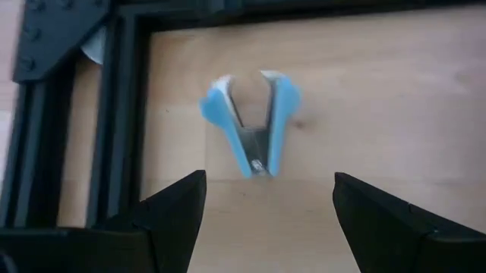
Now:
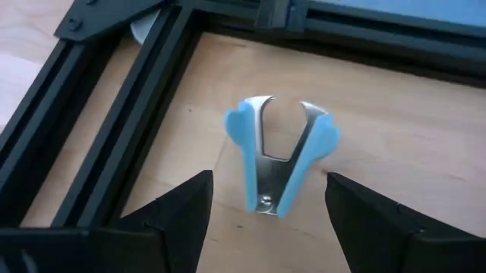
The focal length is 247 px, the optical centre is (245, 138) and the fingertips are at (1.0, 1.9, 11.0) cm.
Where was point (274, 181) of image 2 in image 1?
[259, 147]
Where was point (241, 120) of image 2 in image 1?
[214, 105]
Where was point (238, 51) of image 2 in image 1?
[191, 41]
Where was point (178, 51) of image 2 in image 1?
[136, 59]
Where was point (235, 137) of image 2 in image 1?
[214, 121]
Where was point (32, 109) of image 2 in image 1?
[22, 149]
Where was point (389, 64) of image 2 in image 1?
[324, 13]
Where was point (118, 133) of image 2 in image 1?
[110, 151]
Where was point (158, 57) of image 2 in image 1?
[119, 71]
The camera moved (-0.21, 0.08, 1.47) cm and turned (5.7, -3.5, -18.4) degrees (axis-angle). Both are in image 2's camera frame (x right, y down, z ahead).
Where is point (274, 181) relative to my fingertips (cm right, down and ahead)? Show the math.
In image 1: (259, 147)
Lens distortion: small
Corrected for the turn = (259, 147) rotated by (-5.7, 3.5, 18.4) degrees = (267, 178)
Disparity in x = 267 − 274 = -7 px, too small to triangulate
Depth ≈ 11.2 cm
Right of the camera = (x − centre x) × depth ÷ focal length = (274 − 245) × 11.2 ÷ 247 = 1.3 cm
Down from the camera = (y − centre y) × depth ÷ focal length = (181 − 138) × 11.2 ÷ 247 = 1.9 cm
Offset = (right, down, depth) − fingertips = (1.3, 1.9, 11.2) − (1.0, 1.9, 11.0) = (0.3, 0.0, 0.2) cm
Is that point where the fingertips would close? yes
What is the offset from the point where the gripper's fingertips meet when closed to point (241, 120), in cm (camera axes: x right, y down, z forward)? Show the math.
In image 1: (214, 105)
Lens distortion: small
Corrected for the turn = (214, 105) rotated by (-5.7, 3.5, 18.4) degrees = (237, 124)
Disparity in x = 237 − 241 = -4 px, too small to triangulate
Depth ≈ 10.8 cm
Right of the camera = (x − centre x) × depth ÷ focal length = (241 − 245) × 10.8 ÷ 247 = -0.2 cm
Down from the camera = (y − centre y) × depth ÷ focal length = (120 − 138) × 10.8 ÷ 247 = -0.8 cm
Offset = (right, down, depth) − fingertips = (-0.2, -0.8, 10.8) − (1.0, 1.9, 11.0) = (-1.2, -2.7, -0.2) cm
Is that point where the fingertips would close? no
